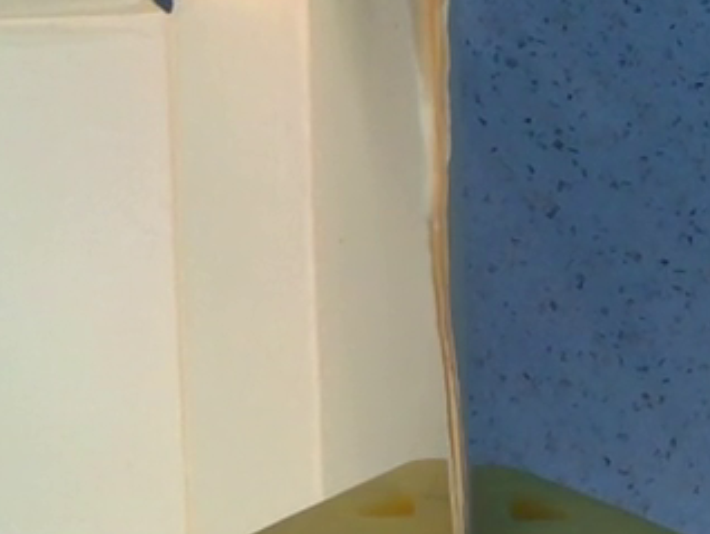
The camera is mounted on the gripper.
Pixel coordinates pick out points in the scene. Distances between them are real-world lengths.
Query: I'm wondering how far point (139, 170) is from point (514, 126).
Result: About 109 millimeters
Query: how far away is point (139, 170) from the camera in this shot
Result: About 236 millimeters
Query: Quick sanity check: point (315, 68) more than 450 millimeters out from the camera? Answer yes or no.
Result: No
Query: Quick sanity check: point (48, 121) more than 400 millimeters out from the camera? Answer yes or no.
Result: No
Query: Tell me the distance between the camera and point (693, 52).
Result: About 263 millimeters
Query: Can you tell how far point (514, 126) is from the camera?
Result: About 260 millimeters
Query: how far is point (61, 39) from point (315, 68) in real life
Result: About 68 millimeters
